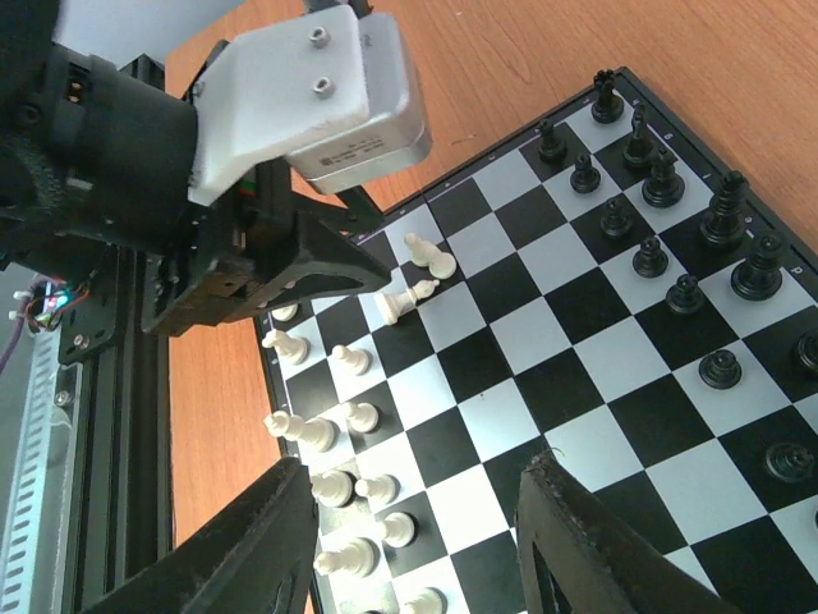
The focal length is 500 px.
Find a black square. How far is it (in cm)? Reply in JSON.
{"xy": [586, 306], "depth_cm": 24.9}
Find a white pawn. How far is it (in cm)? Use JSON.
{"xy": [362, 416], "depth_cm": 26.6}
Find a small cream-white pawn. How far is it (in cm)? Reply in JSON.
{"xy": [316, 434], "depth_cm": 27.1}
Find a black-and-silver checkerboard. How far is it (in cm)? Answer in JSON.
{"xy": [546, 346], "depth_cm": 25.0}
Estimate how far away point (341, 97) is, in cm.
13.5
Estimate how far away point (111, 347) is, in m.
0.420
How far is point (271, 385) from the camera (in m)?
0.314
